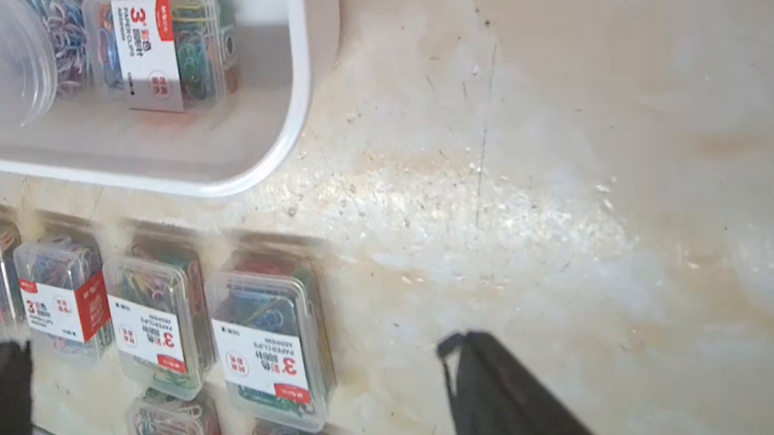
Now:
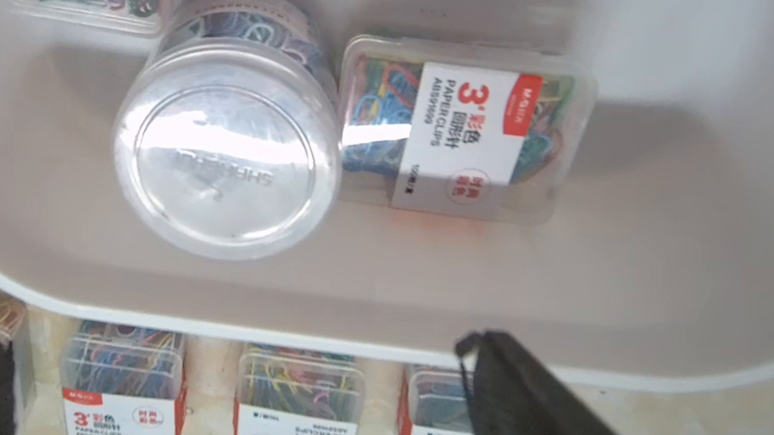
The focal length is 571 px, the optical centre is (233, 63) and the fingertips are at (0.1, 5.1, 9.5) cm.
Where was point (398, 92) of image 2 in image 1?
[106, 22]
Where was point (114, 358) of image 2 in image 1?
[44, 255]
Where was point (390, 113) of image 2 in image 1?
[107, 37]
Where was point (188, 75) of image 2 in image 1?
out of view
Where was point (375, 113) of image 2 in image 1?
[102, 38]
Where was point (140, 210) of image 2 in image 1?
out of view
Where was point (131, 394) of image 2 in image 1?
[52, 284]
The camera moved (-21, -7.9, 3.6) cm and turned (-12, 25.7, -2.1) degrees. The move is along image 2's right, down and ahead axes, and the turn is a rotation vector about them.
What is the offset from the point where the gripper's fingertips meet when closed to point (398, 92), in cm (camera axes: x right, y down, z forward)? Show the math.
Same point in image 1: (106, 22)
Lens distortion: small
With the camera's turn undone = (106, 22) rotated by (12, -25.7, 2.1) degrees = (-228, -142)
Disparity in x = -228 - 398 = -626 px
Pixels from centre = -228 - 233 = -461 px
Depth = (focal length × move right - pixels from centre × move ahead) / disparity = (571 × (-21) - (-461) × 3.6) / (-626) = (-11991 - (-1659.6)) / (-626) = -10331.4 / (-626) = 16.5 cm
Right of the camera = (x - centre x) × depth / focal length = (398 - 233) × 16.5 / 571 = 4.8 cm
Down from the camera = (y - centre y) × depth / focal length = (92 - 63) × 16.5 / 571 = 0.8 cm
From the fingertips = (right, down, depth) - fingertips = (4.8, 0.8, 16.5) - (0.1, 5.1, 9.5) = (4.7, -4.3, 7.0) cm
If I closed now, would that point be between the fingertips? no
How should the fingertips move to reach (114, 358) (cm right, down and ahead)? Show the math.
Same point in image 1: (44, 255)
Lens distortion: small
With the camera's turn undone = (44, 255) rotated by (12, -25.7, 2.1) degrees = (-303, 151)
Disparity in x = -303 - 114 = -417 px
Pixels from centre = -303 - 233 = -536 px
Depth = (focal length × move right - pixels from centre × move ahead) / disparity = (571 × (-21) - (-536) × 3.6) / (-417) = (-11991 - (-1929.6)) / (-417) = -10061.4 / (-417) = 24.1 cm
Right of the camera ≈ -5.1 cm
Down from the camera ≈ 11.7 cm
From the fingertips = (right, down, depth) - fingertips = (-5.1, 11.7, 24.1) - (0.1, 5.1, 9.5) = (-5.2, 6.6, 14.6) cm
If I closed now, would that point be between the fingertips? no
